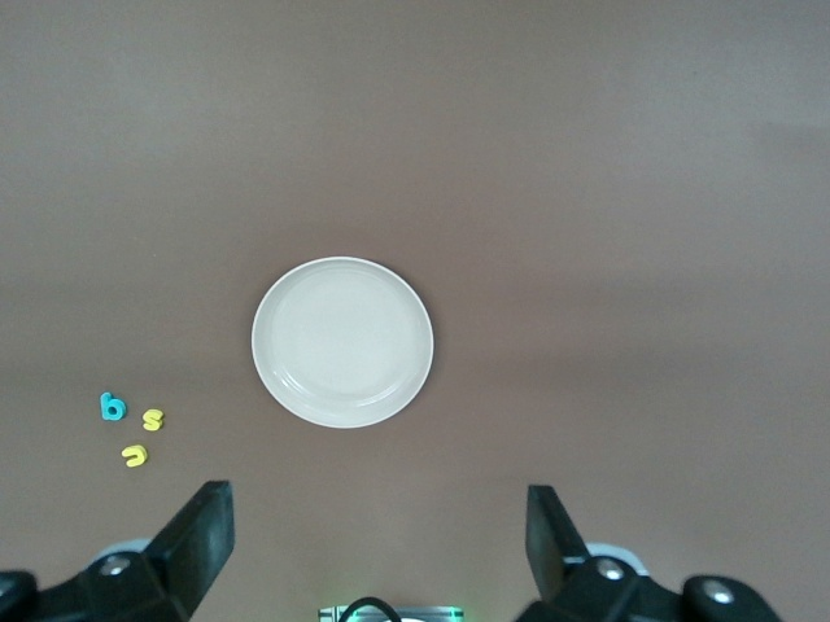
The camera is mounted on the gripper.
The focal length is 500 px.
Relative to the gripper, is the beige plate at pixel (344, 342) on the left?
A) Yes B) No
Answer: A) Yes
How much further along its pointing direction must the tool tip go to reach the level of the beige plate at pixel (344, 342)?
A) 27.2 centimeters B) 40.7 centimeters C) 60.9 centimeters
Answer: B) 40.7 centimeters
